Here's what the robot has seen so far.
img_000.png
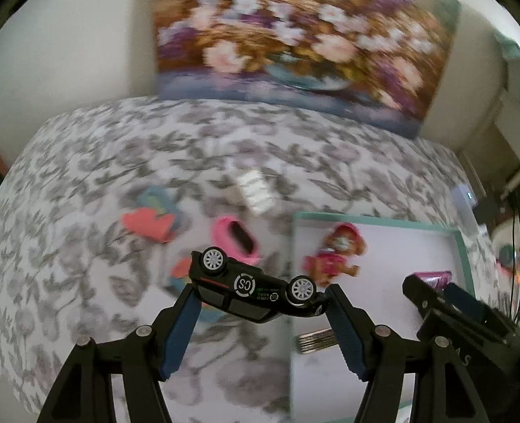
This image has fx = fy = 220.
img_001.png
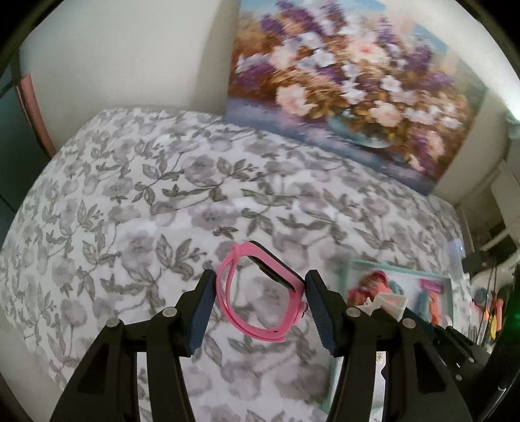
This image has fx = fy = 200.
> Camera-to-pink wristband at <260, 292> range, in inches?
Approx. 10.2 in
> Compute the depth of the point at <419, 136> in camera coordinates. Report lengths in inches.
Approx. 12.5 in
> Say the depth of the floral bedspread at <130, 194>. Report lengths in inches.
Approx. 12.0 in
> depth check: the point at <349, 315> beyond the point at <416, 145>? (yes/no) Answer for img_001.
No
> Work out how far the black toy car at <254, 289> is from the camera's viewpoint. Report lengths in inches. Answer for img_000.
Approx. 3.6 in
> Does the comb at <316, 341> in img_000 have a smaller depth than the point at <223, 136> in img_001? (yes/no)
Yes
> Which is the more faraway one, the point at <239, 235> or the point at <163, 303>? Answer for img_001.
The point at <239, 235>
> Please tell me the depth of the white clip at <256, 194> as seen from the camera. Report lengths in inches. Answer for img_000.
Approx. 9.7 in
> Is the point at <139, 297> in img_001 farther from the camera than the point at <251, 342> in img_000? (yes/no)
Yes
